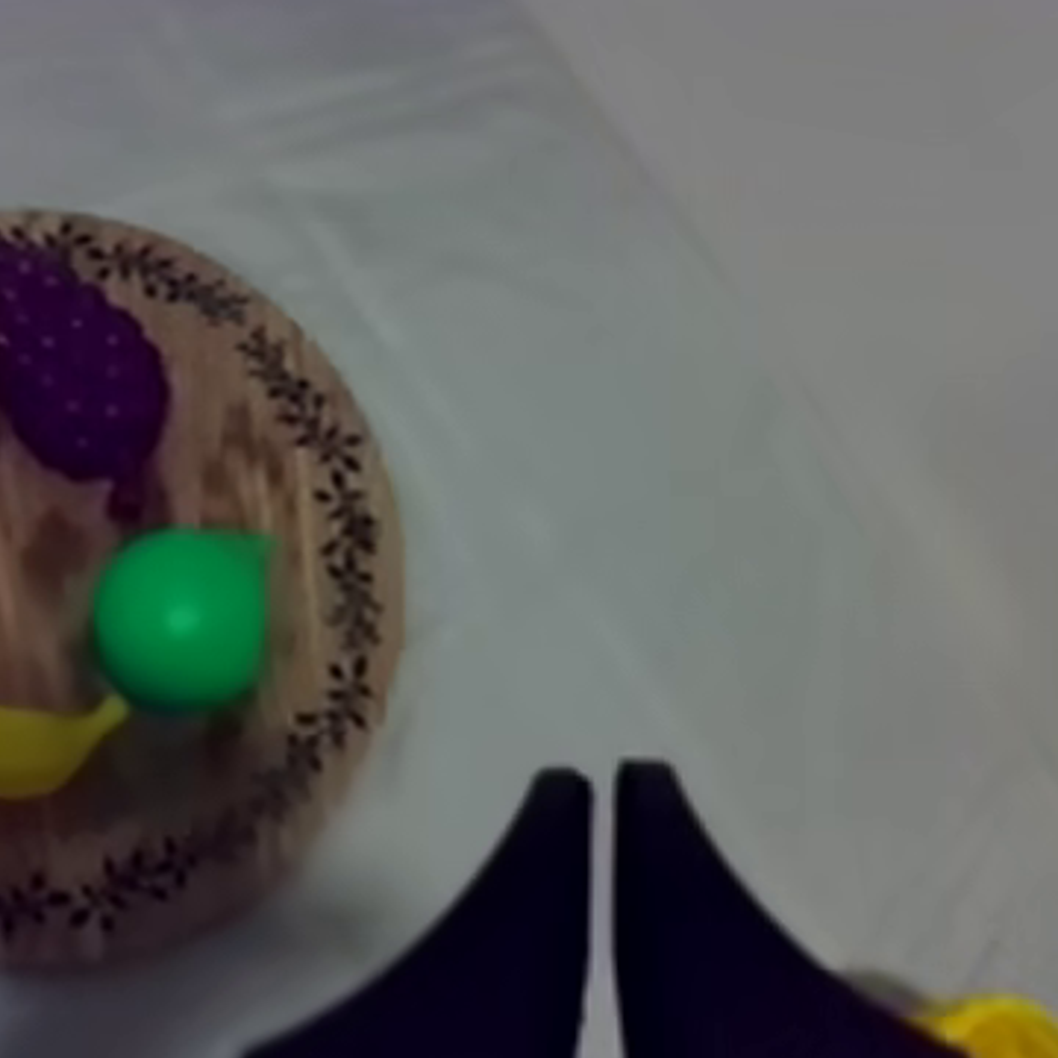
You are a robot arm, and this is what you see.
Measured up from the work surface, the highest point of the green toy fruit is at 57 millimeters.
